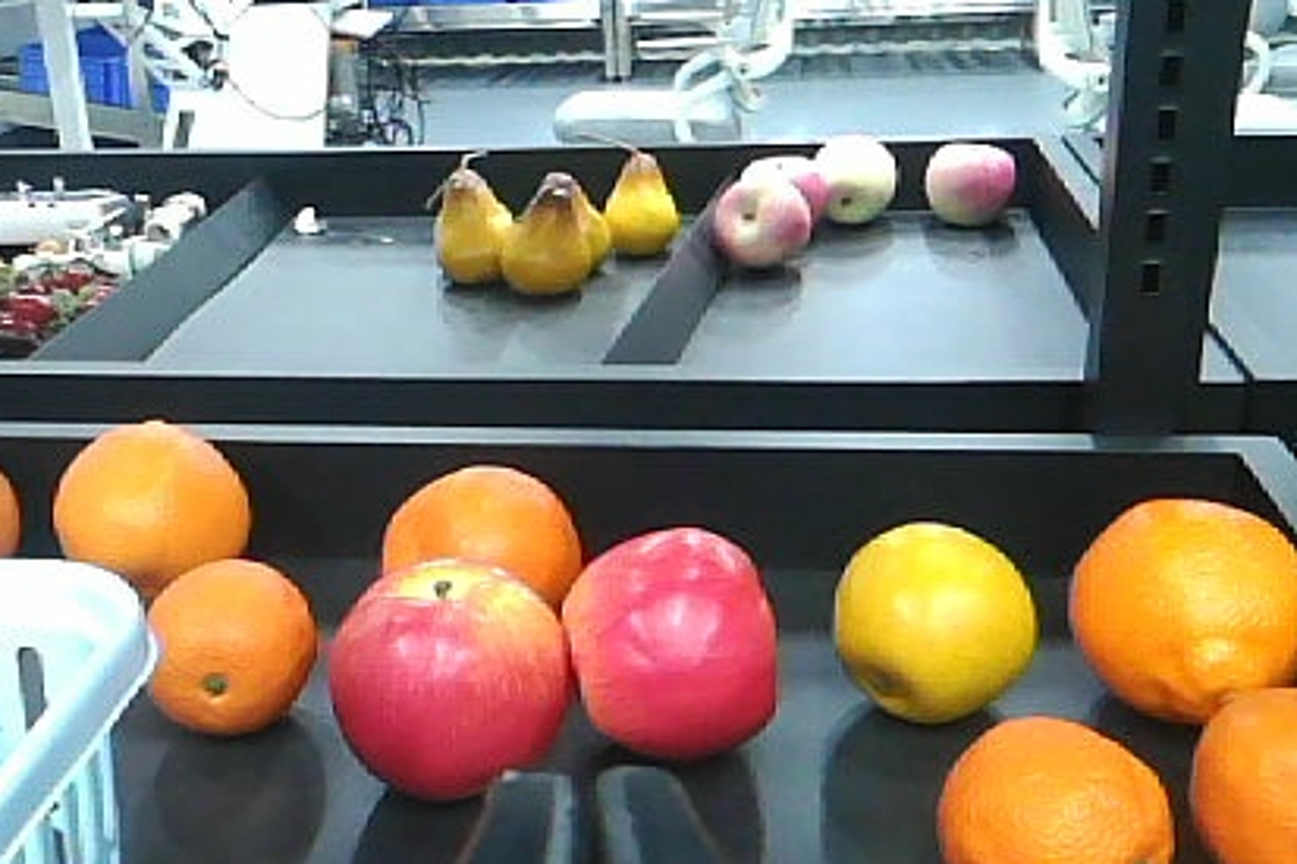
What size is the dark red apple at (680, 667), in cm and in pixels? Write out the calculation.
Physical size ≈ 8.9 cm
Opposite edges: (647, 534), (702, 756)
Size in the image = √((702 − 647)² + (756 − 534)²) = 229 px
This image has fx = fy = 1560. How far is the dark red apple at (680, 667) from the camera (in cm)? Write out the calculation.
Distance = focal length × physical size ÷ size in the image = 1560 × 8.9 ÷ 229 = 60.6 cm
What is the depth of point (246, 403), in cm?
92.3
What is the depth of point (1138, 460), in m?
0.755
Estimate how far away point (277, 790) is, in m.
0.626
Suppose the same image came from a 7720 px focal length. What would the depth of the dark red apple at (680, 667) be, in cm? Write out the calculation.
Distance = focal length × physical size ÷ size in the image = 7720 × 8.9 ÷ 229 = 300.0 cm
